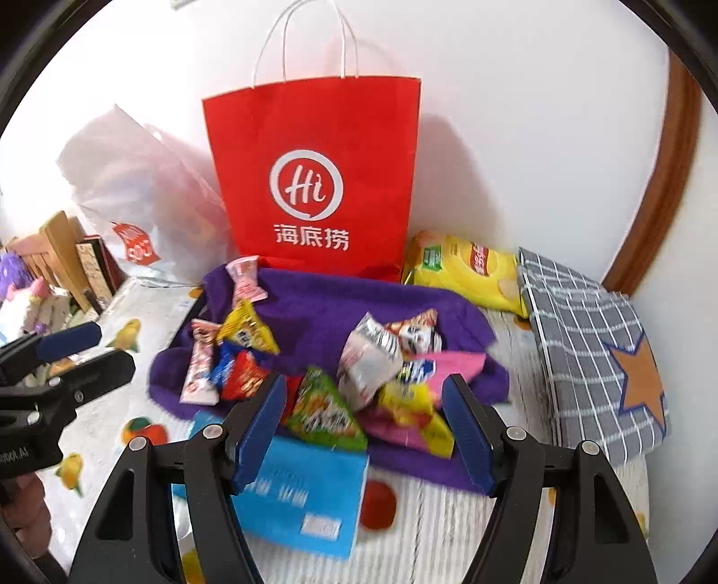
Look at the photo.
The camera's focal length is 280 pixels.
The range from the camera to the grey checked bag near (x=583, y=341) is 0.301 m.
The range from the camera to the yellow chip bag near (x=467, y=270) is 0.354 m.
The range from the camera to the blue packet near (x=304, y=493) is 0.160 m.
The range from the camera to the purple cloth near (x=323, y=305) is 0.355 m.
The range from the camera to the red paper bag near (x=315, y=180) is 0.262 m.
